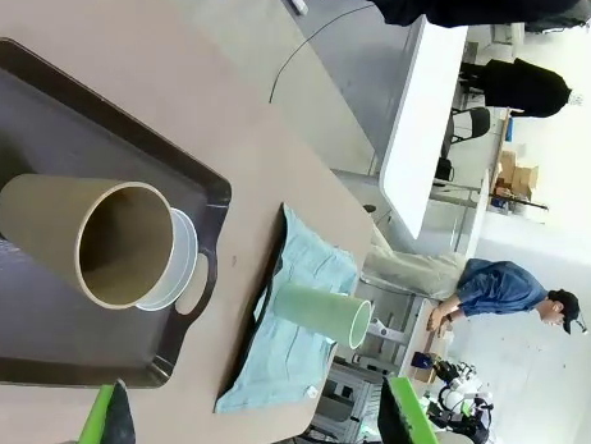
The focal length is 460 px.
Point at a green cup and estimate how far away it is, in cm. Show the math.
Pixel: (338, 316)
Edge pixels: (315, 330), (328, 292)
Size in the image = sqrt((328 - 315)^2 + (330 - 292)^2) = 40 px
Actual size ≈ 6.9 cm
Depth = focal length * actual size / size in the image = 460 * 6.9 / 40 = 79.3 cm
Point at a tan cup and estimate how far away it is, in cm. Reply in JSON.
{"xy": [101, 233], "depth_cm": 37.3}
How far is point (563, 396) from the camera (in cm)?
417.6
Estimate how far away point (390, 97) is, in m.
3.427
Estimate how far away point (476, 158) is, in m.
4.402
